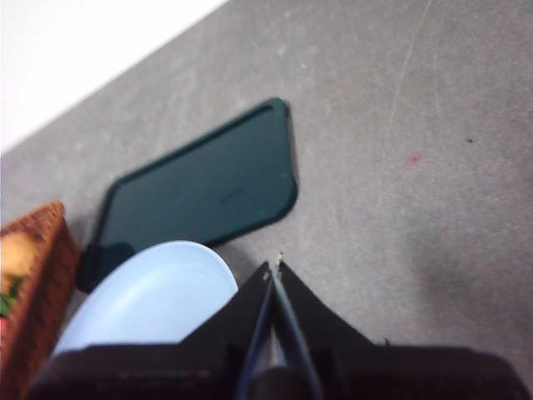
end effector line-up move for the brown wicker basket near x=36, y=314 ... left by 21 cm, down by 15 cm
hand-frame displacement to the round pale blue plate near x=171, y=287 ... left by 9 cm, down by 12 cm, forward by 17 cm
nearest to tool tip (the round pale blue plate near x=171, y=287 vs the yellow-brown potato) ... the round pale blue plate
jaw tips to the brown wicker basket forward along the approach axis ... 17 cm
